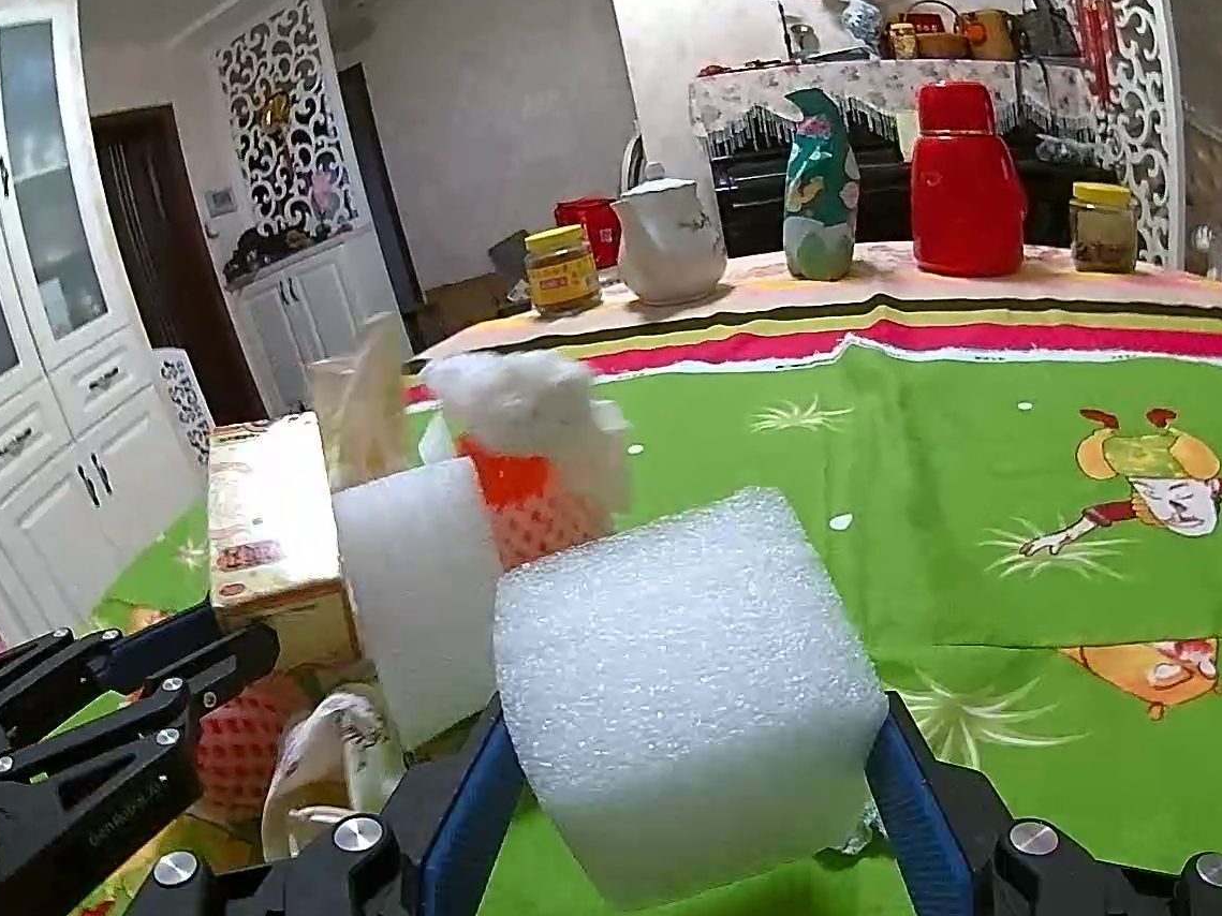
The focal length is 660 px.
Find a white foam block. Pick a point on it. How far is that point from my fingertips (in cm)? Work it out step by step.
Where the fingertips would meet: pixel (703, 725), depth ≈ 12.9 cm
White foam block: pixel (694, 704), depth ≈ 10.0 cm
Forward = object depth − fingertip depth = 10.0 − 12.9 = -2.9 cm
Right of the fingertips ≈ -0.2 cm
Down from the fingertips ≈ -1.2 cm
Straight-line distance = √(forward² + right² + down²) = √((-2.9)² + (-0.2)² + (-1.2)²) = 3.1 cm
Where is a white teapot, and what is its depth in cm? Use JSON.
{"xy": [671, 244], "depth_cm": 67.3}
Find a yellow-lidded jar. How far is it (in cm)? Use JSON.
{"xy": [1106, 219], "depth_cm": 59.7}
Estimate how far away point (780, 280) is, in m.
0.744
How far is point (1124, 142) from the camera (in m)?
1.692
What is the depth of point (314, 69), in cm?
229.3
